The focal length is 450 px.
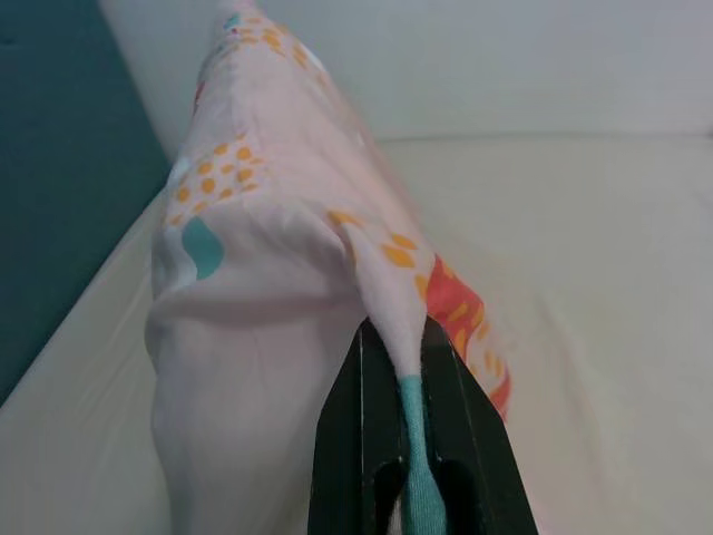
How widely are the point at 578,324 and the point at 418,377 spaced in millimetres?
452

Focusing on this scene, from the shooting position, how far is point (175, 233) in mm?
170

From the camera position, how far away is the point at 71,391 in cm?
52.0

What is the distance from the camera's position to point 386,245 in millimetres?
115

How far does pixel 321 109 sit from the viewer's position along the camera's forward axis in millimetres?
237

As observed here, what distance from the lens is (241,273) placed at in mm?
146

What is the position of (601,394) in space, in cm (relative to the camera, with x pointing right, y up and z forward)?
(22.5, -12.1, 40.9)

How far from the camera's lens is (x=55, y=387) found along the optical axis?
1.724 ft

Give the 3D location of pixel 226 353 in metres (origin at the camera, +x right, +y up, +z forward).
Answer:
(-0.040, -0.029, 0.142)

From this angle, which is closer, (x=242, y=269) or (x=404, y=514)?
(x=404, y=514)

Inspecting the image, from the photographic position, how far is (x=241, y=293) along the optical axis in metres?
0.143

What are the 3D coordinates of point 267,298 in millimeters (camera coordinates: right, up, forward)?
(-26, -11, 139)

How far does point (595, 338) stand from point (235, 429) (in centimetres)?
43.1

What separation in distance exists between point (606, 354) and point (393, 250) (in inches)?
16.13

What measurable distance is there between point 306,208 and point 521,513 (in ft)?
0.324

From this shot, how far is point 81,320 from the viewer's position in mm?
611

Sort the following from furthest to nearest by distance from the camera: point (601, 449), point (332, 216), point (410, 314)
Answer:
point (601, 449) > point (332, 216) > point (410, 314)

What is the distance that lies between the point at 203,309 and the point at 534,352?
0.386m

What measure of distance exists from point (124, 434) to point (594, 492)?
44.7cm

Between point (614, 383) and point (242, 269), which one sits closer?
point (242, 269)

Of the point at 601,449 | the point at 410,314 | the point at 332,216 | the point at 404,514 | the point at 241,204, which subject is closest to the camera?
the point at 404,514

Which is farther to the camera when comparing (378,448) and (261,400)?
(261,400)

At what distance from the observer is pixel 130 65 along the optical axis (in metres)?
0.781
